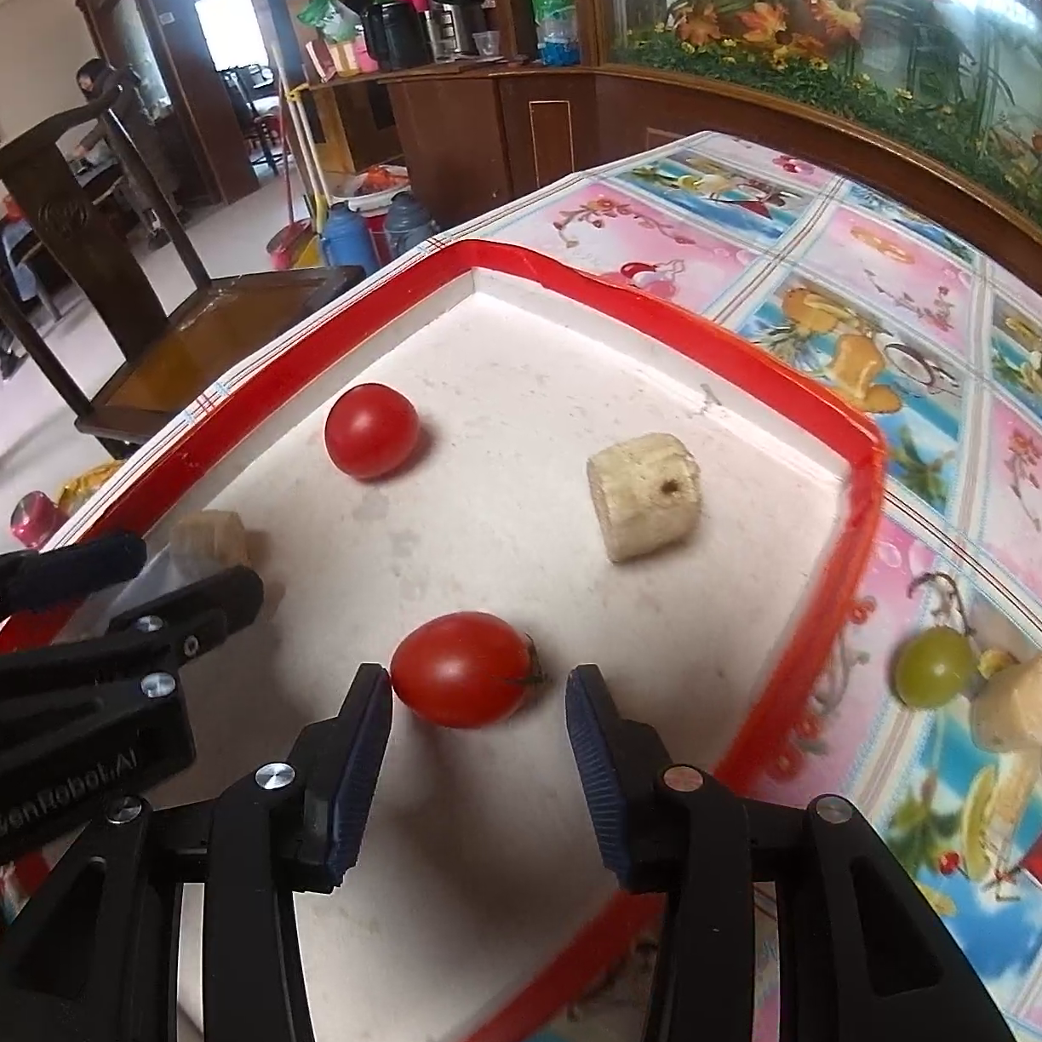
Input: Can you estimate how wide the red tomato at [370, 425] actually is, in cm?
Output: I'd estimate 3.2 cm.
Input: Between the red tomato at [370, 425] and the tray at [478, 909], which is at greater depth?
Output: The red tomato is the farther one.
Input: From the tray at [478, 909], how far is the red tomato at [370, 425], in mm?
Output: Best guess: 143 mm.
